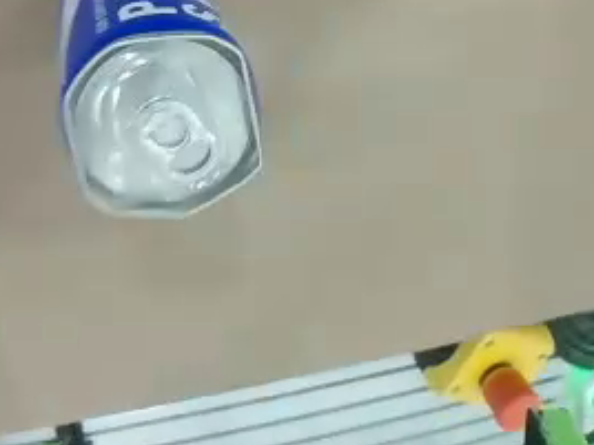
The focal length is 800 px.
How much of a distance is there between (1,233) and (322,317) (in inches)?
6.65

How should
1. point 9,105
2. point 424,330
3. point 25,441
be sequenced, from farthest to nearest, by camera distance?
point 25,441 > point 424,330 > point 9,105

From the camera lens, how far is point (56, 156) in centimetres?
32.9

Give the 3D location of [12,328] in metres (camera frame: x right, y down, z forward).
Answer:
(-0.137, 0.051, 0.368)

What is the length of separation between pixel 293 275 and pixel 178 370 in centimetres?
8.0

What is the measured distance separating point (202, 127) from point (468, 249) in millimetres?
251

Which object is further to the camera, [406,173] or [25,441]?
[25,441]

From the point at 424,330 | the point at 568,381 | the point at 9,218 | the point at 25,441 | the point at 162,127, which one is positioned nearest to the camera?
the point at 162,127

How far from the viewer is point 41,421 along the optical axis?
40.4 centimetres

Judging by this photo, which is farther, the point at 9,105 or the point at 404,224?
the point at 404,224

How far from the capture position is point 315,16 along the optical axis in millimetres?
328

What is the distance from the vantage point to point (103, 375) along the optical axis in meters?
0.40

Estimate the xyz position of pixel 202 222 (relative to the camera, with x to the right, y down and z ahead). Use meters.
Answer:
(-0.043, 0.000, 0.366)

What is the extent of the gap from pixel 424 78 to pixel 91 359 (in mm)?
212

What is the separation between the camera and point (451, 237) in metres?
0.41

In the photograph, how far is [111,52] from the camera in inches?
7.13

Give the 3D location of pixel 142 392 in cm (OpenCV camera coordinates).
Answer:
(-8.1, 9.0, 41.2)

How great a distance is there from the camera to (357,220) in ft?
1.27

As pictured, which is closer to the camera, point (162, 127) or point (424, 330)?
point (162, 127)

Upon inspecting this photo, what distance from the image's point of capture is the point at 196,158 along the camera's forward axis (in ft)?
0.66

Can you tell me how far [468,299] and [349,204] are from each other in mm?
103

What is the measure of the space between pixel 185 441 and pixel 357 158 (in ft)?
1.18

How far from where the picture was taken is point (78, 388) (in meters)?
0.40
